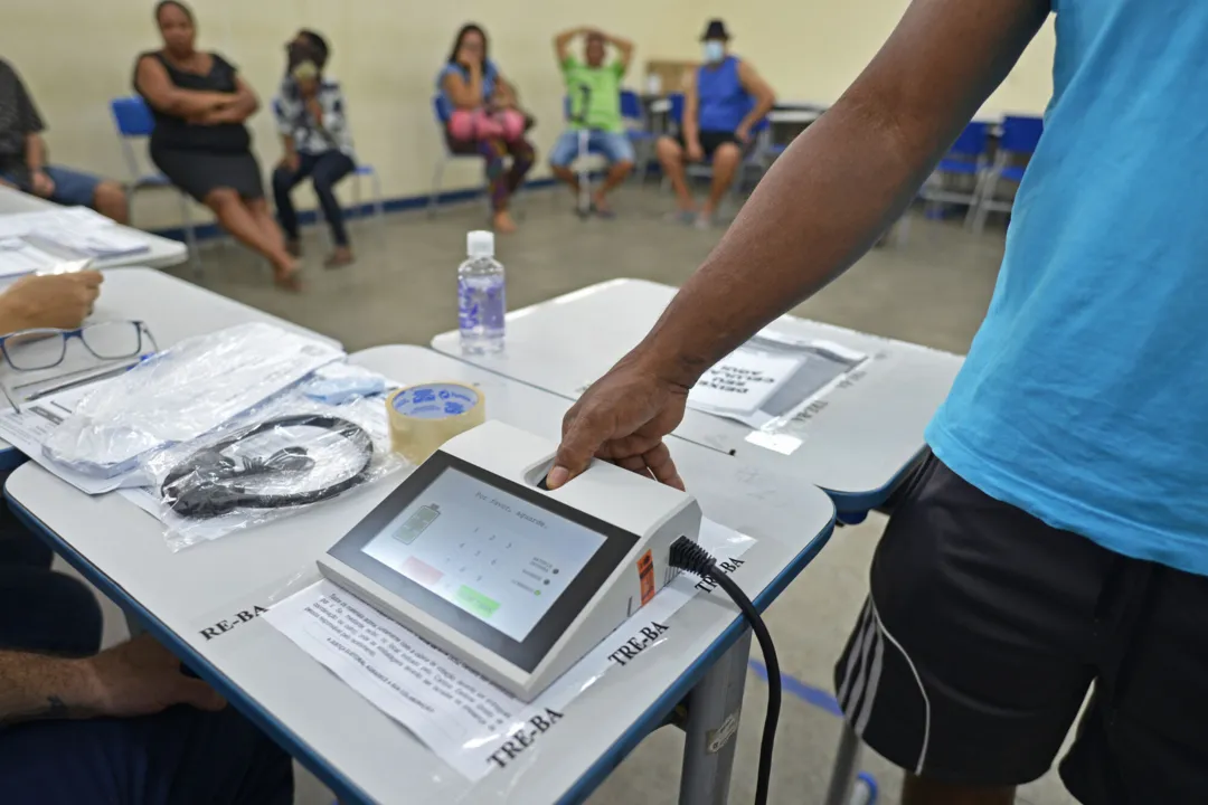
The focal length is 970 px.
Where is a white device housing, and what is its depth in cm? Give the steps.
Position in the image: (578, 494)
Endpoints: (394, 617), (688, 494)
Span in pixels = √((688 - 394)² + (617 - 494)²) = 319 px
Physical span ≈ 22.8 cm
Depth = focal length × physical span / span in pixels = 970 × 22.8 / 319 = 69.3 cm
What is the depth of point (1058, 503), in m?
0.70
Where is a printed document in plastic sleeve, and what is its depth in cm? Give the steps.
Position in the image: (454, 687)
Endpoints: (273, 625), (723, 593)
Span in pixels = √((723 - 273)² + (625 - 593)²) = 451 px
Physical span ≈ 30.4 cm
Depth = focal length × physical span / span in pixels = 970 × 30.4 / 451 = 65.4 cm
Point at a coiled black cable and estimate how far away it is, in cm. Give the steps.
Position in the image: (225, 474)
Endpoints: (162, 494), (373, 441)
Span in pixels = √((373 - 162)² + (494 - 441)²) = 218 px
Physical span ≈ 18.8 cm
Depth = focal length × physical span / span in pixels = 970 × 18.8 / 218 = 83.7 cm
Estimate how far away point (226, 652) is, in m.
0.67
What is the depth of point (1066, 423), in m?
0.69
